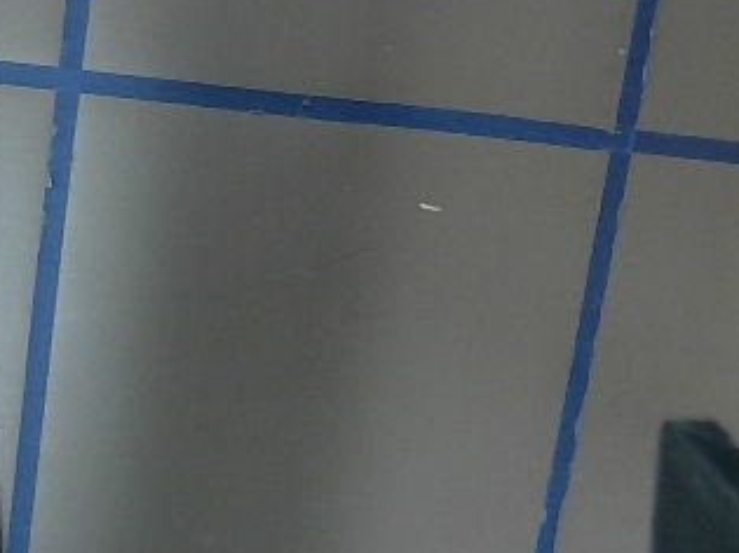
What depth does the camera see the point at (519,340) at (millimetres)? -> 499 millimetres
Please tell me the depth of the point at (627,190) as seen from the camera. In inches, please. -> 19.3 inches
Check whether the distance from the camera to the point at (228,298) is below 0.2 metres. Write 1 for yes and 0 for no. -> 0
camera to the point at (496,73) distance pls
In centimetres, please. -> 46.8 centimetres
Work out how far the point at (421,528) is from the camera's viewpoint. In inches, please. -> 20.2 inches
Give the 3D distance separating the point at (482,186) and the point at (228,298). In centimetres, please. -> 11.9 centimetres
